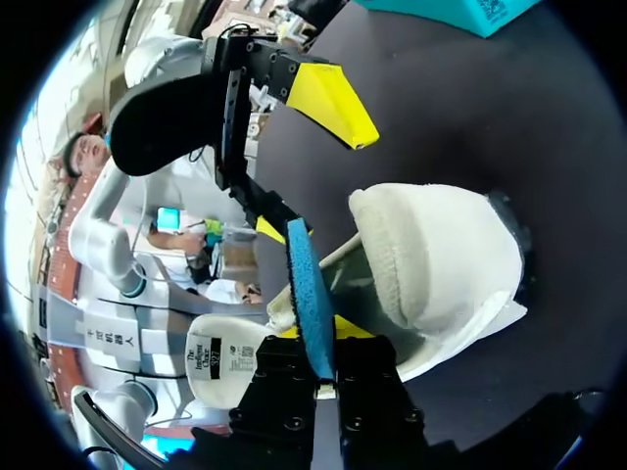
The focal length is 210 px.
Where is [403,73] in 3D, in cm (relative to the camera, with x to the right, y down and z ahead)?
(9.1, -20.1, 17.4)

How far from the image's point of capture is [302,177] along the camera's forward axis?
1.184ft

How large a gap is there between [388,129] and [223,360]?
0.263 meters

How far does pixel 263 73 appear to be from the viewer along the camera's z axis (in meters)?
0.068

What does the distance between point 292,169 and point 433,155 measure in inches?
12.18

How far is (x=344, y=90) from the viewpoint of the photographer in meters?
0.067

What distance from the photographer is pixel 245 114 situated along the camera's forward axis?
120mm

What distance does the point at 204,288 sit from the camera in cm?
189.8

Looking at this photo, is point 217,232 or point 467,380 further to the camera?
point 217,232

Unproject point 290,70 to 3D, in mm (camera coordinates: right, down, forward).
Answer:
(-14, -64, 57)

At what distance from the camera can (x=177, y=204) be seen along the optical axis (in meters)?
0.678

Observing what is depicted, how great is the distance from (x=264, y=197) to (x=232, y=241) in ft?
6.764

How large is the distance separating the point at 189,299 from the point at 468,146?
0.851 m

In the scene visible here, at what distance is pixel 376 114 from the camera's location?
0.697 ft

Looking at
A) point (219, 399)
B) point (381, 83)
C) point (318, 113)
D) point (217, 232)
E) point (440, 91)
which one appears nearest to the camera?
point (318, 113)

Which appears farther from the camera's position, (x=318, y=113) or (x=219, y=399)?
(x=219, y=399)

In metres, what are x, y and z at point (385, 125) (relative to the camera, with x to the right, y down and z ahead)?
(0.066, -0.130, 0.200)

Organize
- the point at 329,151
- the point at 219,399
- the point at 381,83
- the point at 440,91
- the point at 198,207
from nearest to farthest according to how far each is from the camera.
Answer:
the point at 219,399 < the point at 440,91 < the point at 381,83 < the point at 329,151 < the point at 198,207

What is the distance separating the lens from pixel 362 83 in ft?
0.772

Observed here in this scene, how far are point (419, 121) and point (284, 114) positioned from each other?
1.632 feet

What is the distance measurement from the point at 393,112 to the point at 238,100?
6.57 inches

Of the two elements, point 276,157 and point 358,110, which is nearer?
point 358,110

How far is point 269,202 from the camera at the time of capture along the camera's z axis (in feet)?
0.483
